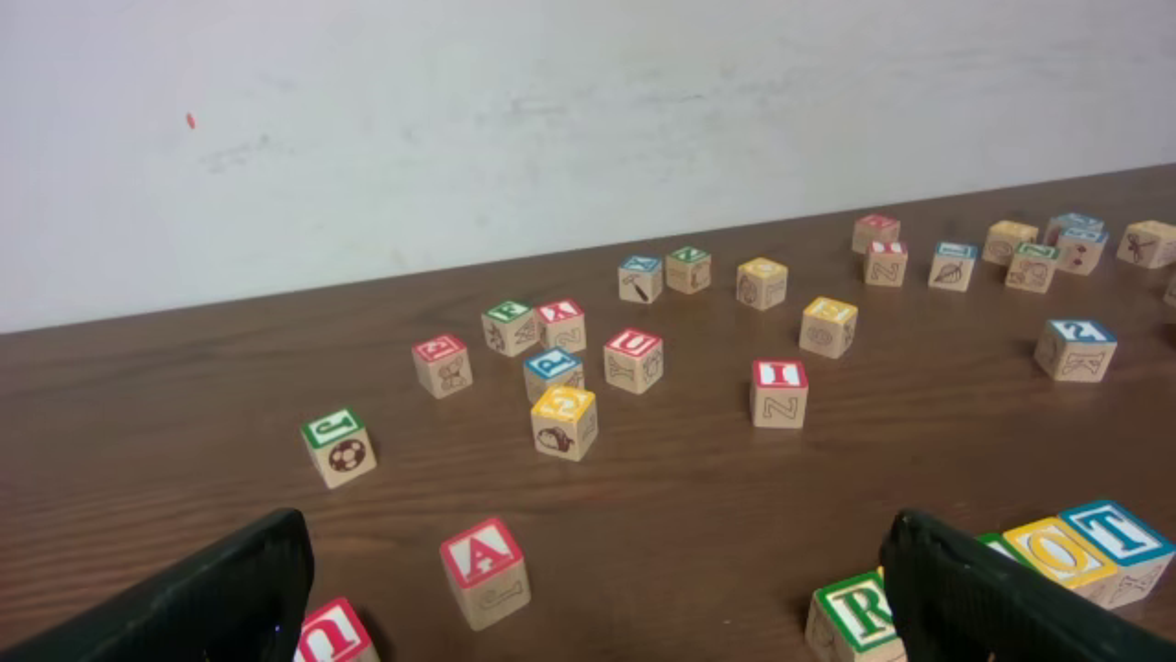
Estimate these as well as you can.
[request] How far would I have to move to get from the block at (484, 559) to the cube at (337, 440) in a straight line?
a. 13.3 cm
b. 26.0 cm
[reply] a
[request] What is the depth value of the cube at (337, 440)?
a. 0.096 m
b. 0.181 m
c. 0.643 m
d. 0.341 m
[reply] d
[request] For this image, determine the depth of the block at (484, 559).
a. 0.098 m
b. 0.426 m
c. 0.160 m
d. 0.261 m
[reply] d
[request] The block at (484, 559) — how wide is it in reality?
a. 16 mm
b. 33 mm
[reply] b
